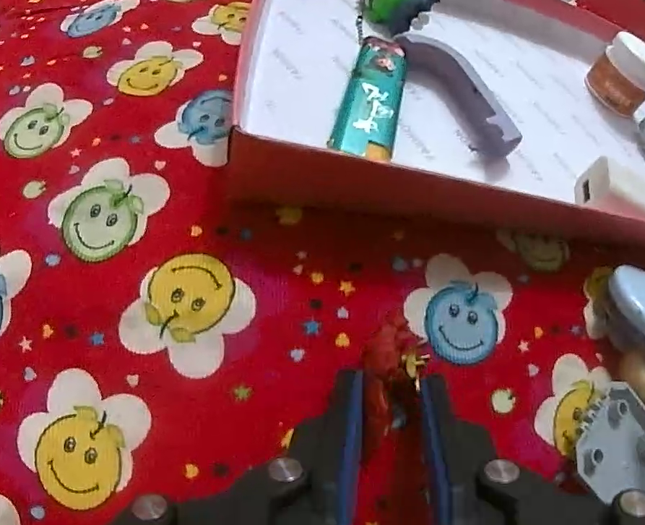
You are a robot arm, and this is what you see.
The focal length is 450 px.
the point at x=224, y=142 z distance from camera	15.9 centimeters
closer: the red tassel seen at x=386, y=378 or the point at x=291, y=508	The point at x=291, y=508
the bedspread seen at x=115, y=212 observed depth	13.7 centimeters
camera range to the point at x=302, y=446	8.8 centimeters
